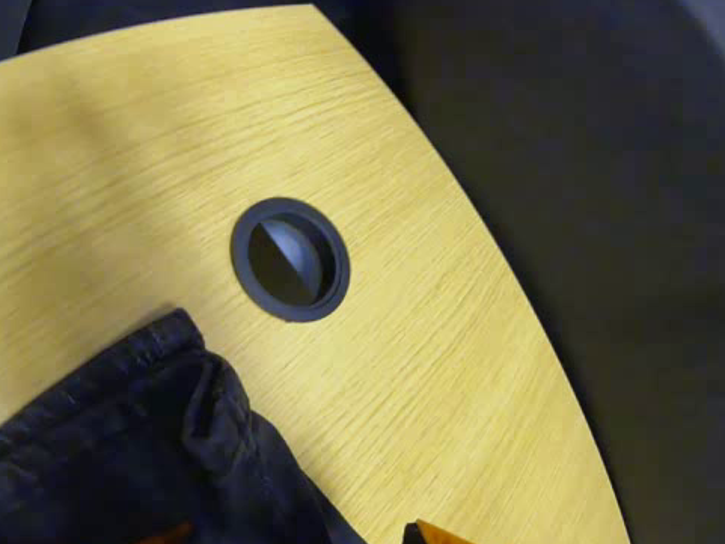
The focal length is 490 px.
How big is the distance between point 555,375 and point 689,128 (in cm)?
22.7

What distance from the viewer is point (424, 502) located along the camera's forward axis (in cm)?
20.3

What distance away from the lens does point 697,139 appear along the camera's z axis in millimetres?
254

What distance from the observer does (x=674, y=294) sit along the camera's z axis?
323 mm

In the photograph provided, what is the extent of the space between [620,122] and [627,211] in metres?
0.075

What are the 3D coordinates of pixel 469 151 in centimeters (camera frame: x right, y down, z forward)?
(8.3, -10.7, 35.9)

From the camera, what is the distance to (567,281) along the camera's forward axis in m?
0.372

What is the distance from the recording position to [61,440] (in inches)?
4.29

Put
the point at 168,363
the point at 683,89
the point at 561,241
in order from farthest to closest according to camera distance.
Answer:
the point at 561,241 → the point at 683,89 → the point at 168,363

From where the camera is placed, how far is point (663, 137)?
26.9cm

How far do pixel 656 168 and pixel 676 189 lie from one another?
2.2 centimetres

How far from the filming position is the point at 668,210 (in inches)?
11.58

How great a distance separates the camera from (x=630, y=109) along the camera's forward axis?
273 mm

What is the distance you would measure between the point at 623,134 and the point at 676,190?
0.185ft

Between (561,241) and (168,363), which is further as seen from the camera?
(561,241)

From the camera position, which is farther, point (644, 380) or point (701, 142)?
point (644, 380)

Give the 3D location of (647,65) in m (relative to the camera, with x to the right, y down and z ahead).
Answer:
(0.185, -0.159, 0.247)

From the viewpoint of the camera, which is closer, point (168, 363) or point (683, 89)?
point (168, 363)

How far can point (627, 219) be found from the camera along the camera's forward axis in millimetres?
319

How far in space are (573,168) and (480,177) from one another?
74mm

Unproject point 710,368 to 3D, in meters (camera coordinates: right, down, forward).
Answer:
(0.301, 0.078, 0.328)

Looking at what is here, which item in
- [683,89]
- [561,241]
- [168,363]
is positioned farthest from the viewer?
[561,241]

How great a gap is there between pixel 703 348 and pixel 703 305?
49 mm
